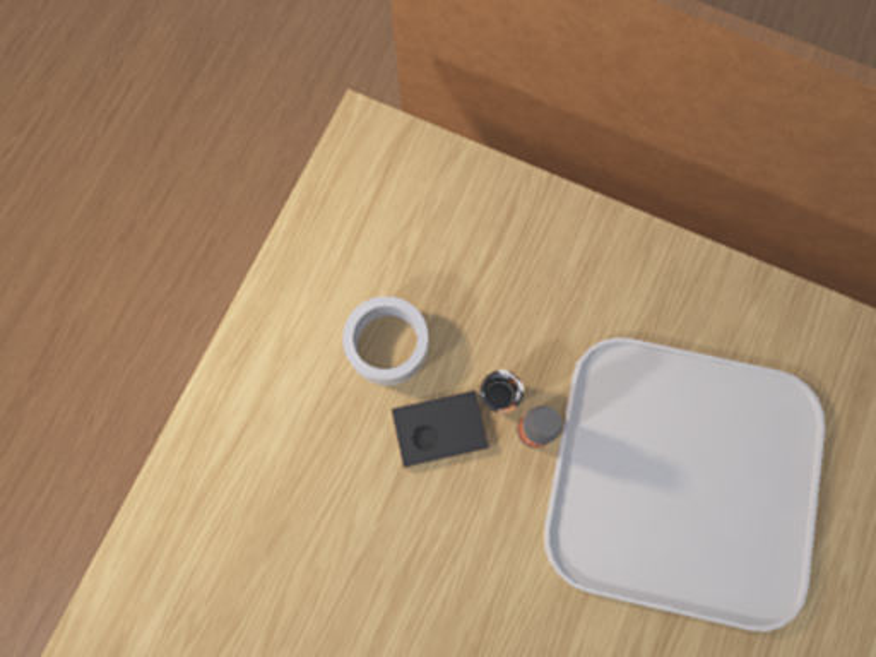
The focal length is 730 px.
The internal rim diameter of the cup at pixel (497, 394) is 4 centimetres.
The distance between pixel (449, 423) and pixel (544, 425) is 14 centimetres.
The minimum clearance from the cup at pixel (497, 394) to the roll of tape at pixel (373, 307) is 7 centimetres.
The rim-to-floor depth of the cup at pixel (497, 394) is 5 centimetres.
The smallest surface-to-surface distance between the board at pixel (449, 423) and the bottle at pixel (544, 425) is 4 centimetres.
